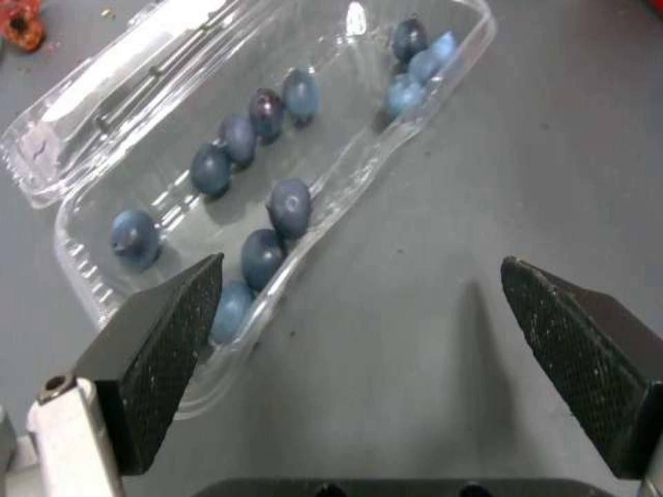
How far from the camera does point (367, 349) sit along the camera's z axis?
0.13 meters

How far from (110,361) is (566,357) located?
110 mm

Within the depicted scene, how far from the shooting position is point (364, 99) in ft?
0.63

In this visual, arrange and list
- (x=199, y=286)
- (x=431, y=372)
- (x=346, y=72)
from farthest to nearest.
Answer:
(x=346, y=72) → (x=431, y=372) → (x=199, y=286)

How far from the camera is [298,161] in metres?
0.18

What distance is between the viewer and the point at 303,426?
0.394 feet

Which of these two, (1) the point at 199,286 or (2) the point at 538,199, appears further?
(2) the point at 538,199

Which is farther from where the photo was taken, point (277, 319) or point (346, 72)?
point (346, 72)

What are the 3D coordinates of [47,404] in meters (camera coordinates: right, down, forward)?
(-0.053, 0.021, 0.062)

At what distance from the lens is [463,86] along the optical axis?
19.0 centimetres

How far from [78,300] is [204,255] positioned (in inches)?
2.29

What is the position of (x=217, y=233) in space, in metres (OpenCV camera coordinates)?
(-0.055, -0.007, 0.161)

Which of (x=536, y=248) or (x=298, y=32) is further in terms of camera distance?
(x=298, y=32)

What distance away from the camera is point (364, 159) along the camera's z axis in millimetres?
172

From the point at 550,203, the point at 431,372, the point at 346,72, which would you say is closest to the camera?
the point at 431,372

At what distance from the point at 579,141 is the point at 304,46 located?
0.540 ft

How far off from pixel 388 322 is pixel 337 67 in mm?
132

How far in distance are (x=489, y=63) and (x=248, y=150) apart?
14.7cm

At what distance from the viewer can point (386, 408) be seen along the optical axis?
0.12 meters

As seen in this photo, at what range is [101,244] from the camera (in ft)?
0.54

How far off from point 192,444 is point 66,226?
0.12 metres

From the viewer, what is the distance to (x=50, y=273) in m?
0.16

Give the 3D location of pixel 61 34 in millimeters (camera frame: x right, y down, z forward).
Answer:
(-211, -128, 257)
